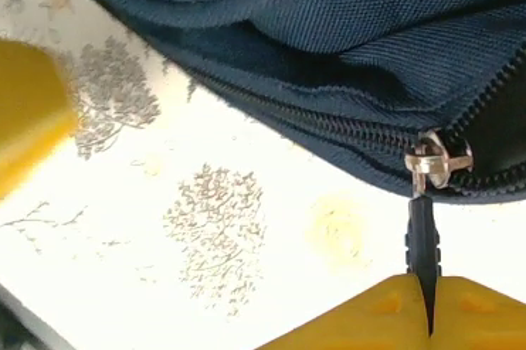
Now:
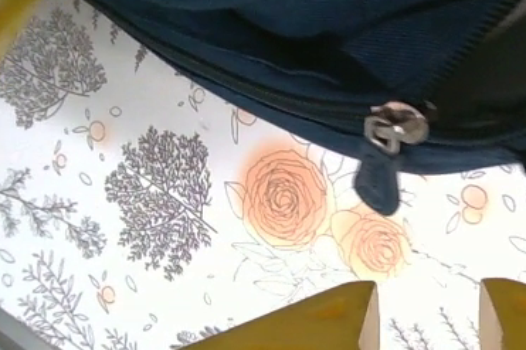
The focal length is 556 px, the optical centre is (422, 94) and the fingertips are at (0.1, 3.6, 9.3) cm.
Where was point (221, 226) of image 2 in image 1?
[279, 269]
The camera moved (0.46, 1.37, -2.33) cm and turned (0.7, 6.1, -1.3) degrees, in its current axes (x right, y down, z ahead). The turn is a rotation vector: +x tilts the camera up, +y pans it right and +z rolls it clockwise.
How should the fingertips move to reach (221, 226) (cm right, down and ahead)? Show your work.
Same point in image 1: (279, 269)
Lens distortion: small
Corrected for the turn = (279, 269) rotated by (-0.7, -6.1, 1.3) degrees = (209, 279)
Disparity in y = 279 - 226 = 53 px
Pixels from centre = 279 - 94 = 185 px
Depth = (focal length × move down - pixels from centre × move ahead) / disparity = (556 × 1.37 - 185 × (-2.33)) / 53 = (761.72 - (-431.05)) / 53 = 1192.77 / 53 = 22.5 cm
Right of the camera = (x - centre x) × depth / focal length = (221 - 422) × 22.5 / 556 = -8.1 cm
Down from the camera = (y - centre y) × depth / focal length = (226 - 94) × 22.5 / 556 = 5.3 cm
Offset = (right, down, depth) - fingertips = (-8.1, 5.3, 22.5) - (0.1, 3.6, 9.3) = (-8.2, 1.7, 13.2) cm
Between the fingers? no
